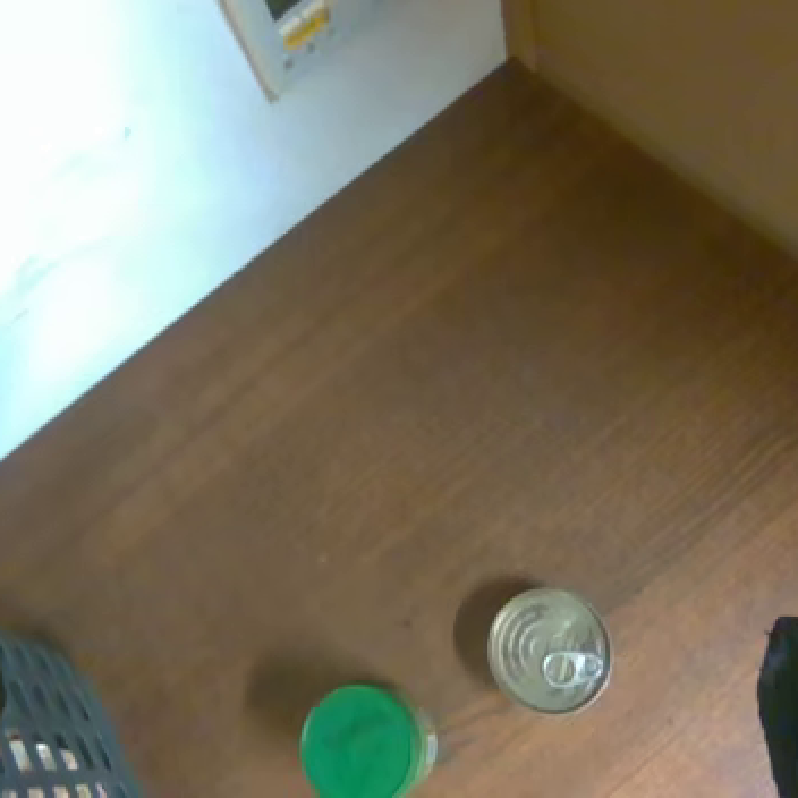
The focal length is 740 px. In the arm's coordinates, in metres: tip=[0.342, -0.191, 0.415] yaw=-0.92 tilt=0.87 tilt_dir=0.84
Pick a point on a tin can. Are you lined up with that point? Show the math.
Tin can: at (547, 649)
Where the gripper would land if lowered straight down: (525, 707)
Error right in the image ~ 0.016 m
Error up in the image ~ 0.033 m
Image right, in the arm's axes = (cos(yaw), sin(yaw)) = (cos(-0.92), sin(-0.92)) = (0.606, -0.796)
Image up, in the arm's axes = (-sin(yaw), cos(yaw)) = (0.796, 0.606)
Move = error right * image right + error up * image up = 0.016 * (0.606, -0.796) + 0.033 * (0.796, 0.606) = (0.036, 0.007) m
Goal = tip + move = (0.342, -0.191) + (0.036, 0.007) = (0.378, -0.184) m
Length of the move = sqrt(0.036**2 + 0.007**2) = 0.037 m
Lined up (within 0.02 m)? 0.037 >= 0.02, so no
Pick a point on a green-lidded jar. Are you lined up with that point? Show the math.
Green-lidded jar: at (357, 742)
Where the gripper would land if lowered straight down: (525, 707)
Error right in the image ~ -0.092 m
Error up in the image ~ -0.020 m
Image right, in the arm's axes = (cos(yaw), sin(yaw)) = (cos(-0.92), sin(-0.92)) = (0.606, -0.796)
Image up, in the arm's axes = (-sin(yaw), cos(yaw)) = (0.796, 0.606)
Move = error right * image right + error up * image up = -0.092 * (0.606, -0.796) + (-0.020) * (0.796, 0.606) = (-0.072, 0.061) m
Goal = tip + move = (0.342, -0.191) + (-0.072, 0.061) = (0.270, -0.130) m
Length of the move = sqrt((-0.072)**2 + 0.061**2) = 0.094 m
Lined up (within 0.02 m)? 0.094 >= 0.02, so no
